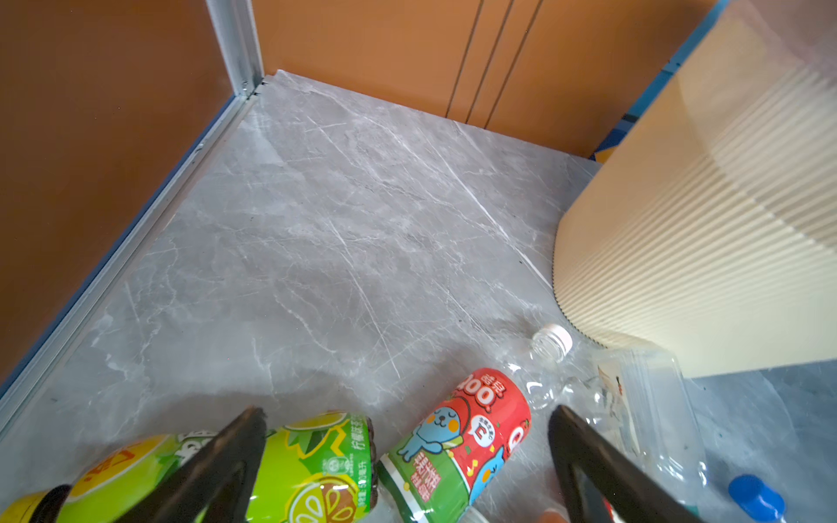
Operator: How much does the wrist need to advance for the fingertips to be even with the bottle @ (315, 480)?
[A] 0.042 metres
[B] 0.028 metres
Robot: A
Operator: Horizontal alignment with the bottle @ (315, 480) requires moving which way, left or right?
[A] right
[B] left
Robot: B
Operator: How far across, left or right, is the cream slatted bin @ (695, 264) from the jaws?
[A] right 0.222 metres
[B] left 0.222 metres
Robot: A
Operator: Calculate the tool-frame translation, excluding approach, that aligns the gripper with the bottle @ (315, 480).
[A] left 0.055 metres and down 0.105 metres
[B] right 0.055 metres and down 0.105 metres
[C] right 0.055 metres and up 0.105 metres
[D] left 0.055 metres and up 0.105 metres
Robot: A
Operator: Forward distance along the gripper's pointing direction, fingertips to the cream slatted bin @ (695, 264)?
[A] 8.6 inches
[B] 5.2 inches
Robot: B
